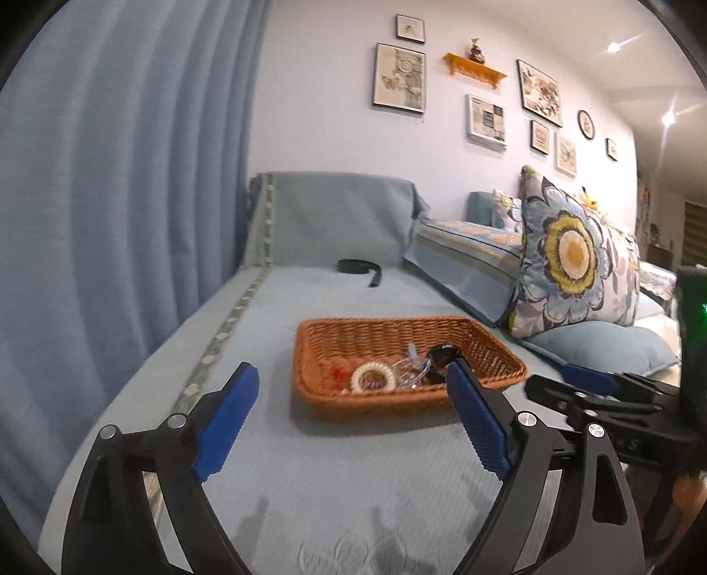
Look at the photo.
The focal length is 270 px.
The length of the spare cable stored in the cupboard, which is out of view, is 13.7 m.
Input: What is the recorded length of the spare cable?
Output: It is 13.7 m.
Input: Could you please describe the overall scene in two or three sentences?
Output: A wicker basket containing small objects rests on a pale blue-grey cloth, with a black item lying behind it and black gripper jaws with blue pads in front. A blue curtain hangs on the left, while patterned and plain cushions are on the right. Framed pictures and a small shelf are mounted on the white wall in the background.
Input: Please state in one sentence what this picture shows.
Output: The picture shows a wicker basket holding several small items on a surface covered with pale fabric, with robotic gripper parts in the foreground.
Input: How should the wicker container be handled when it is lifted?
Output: It should be gripped firmly by its rim and kept level so that its contents do not spill.
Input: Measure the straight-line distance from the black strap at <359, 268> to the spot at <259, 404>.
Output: Roughly 878 millimeters.
